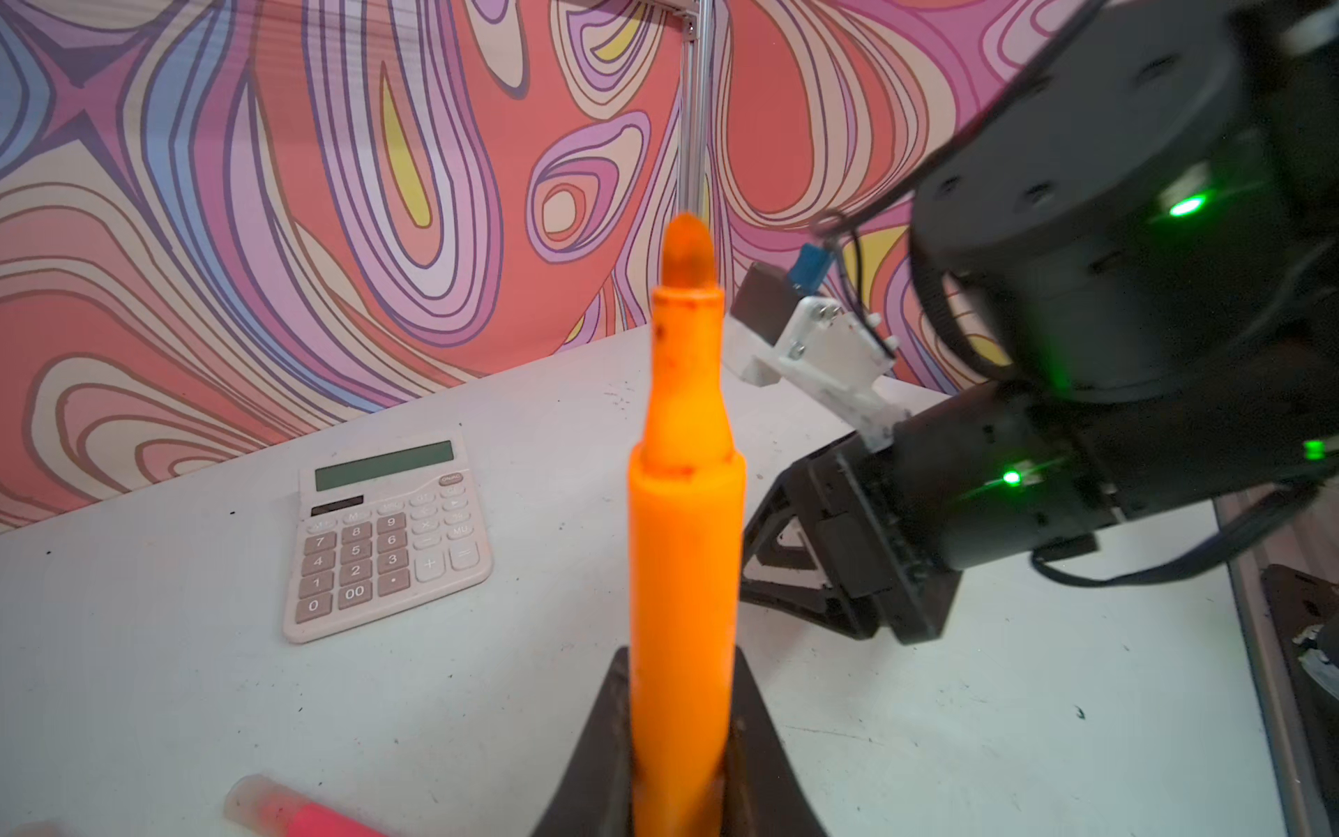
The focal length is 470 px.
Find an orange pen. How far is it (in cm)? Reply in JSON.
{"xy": [685, 469], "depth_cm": 5.3}
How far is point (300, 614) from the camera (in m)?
0.281
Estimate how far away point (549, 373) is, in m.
0.627
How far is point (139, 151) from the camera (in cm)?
38.1
